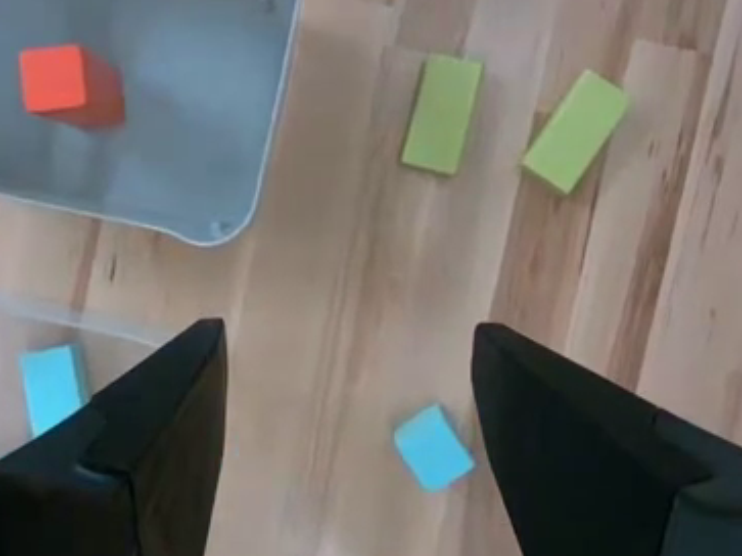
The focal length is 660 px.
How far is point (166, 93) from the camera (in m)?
0.362
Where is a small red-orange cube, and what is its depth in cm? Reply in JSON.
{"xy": [70, 78], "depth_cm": 30.5}
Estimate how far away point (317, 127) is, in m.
0.362
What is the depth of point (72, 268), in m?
0.369
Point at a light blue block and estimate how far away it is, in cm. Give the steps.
Pixel: (52, 387)
Edges: (24, 396), (84, 384)
Size in the image = √((84 − 24)² + (396 − 384)²) = 61 px
Physical size ≈ 3.2 cm
Distance = focal length × physical size ÷ size in the image = 660 × 3.2 ÷ 61 = 34.6 cm
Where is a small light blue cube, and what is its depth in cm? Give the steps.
Pixel: (430, 446)
Edges: (413, 418), (451, 481)
Size in the image = √((451 − 413)² + (481 − 418)²) = 74 px
Physical size ≈ 3.6 cm
Distance = focal length × physical size ÷ size in the image = 660 × 3.6 ÷ 74 = 32.1 cm
